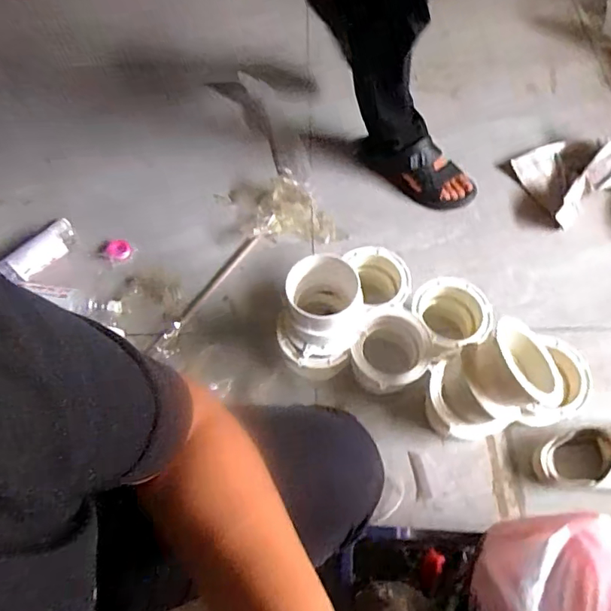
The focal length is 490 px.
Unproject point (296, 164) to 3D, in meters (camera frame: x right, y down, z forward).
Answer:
(-0.022, -0.335, 1.170)

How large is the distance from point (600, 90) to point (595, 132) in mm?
147

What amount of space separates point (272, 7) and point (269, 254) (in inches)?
33.77

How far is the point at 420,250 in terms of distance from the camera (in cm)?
108.2

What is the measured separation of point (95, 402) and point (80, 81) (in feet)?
4.642

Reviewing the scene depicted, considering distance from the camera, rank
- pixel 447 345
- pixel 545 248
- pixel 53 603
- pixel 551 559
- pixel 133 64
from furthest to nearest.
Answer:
pixel 133 64 → pixel 545 248 → pixel 447 345 → pixel 551 559 → pixel 53 603

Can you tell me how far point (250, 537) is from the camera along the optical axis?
324 millimetres

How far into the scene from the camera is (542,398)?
0.706m

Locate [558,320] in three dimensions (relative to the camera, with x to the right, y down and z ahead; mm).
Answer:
(515, 30, 1004)

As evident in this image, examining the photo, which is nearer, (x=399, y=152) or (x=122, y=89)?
(x=399, y=152)

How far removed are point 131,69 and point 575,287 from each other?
128.0 centimetres

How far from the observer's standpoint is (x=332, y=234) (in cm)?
109.0

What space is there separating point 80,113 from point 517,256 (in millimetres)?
1257

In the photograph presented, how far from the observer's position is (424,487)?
2.841 feet

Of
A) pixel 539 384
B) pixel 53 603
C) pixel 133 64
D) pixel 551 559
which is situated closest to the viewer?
pixel 53 603

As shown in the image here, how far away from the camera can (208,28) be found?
1543mm

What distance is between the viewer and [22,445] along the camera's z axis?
29.9cm

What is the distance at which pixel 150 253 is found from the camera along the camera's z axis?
1071mm

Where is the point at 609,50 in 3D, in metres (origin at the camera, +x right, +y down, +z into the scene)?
(0.845, -0.709, 1.369)

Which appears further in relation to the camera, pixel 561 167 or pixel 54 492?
pixel 561 167

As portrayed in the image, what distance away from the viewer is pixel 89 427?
31.5 cm

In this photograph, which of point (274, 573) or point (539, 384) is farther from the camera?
point (539, 384)

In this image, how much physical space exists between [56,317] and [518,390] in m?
0.635
